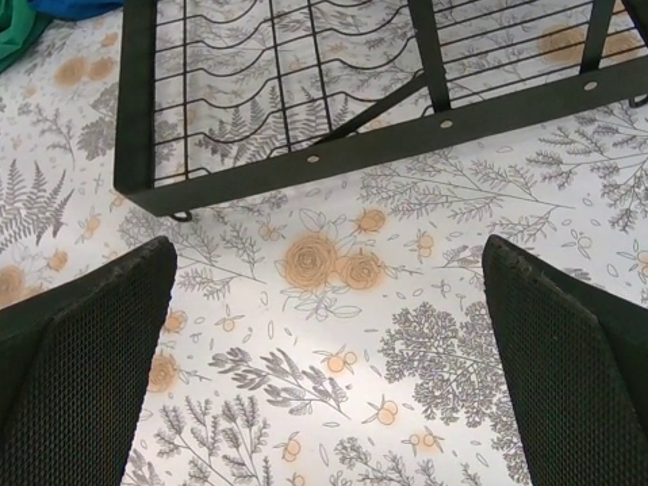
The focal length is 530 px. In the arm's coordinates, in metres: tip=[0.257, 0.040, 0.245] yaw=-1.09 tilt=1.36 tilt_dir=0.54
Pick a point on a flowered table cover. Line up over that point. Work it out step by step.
Flowered table cover: pixel (326, 366)
Spot straight below the gripper: (427, 367)
Offset right in the image ≈ -0.069 m
Offset up in the image ≈ 0.003 m
Image right, in the arm's axes = (cos(yaw), sin(yaw)) = (cos(-1.09), sin(-1.09)) = (0.462, -0.887)
Image up, in the arm's axes = (-sin(yaw), cos(yaw)) = (0.887, 0.462)
Move = offset right × image right + offset up × image up = -0.069 × (0.462, -0.887) + 0.003 × (0.887, 0.462) = (-0.029, 0.063) m
Target = tip + move = (0.257, 0.040) + (-0.029, 0.063) = (0.228, 0.103) m
Distance to move = √((-0.029)² + 0.063²) = 0.069 m
Already lined up (within 0.02 m)? 0.069 ≥ 0.02, so no
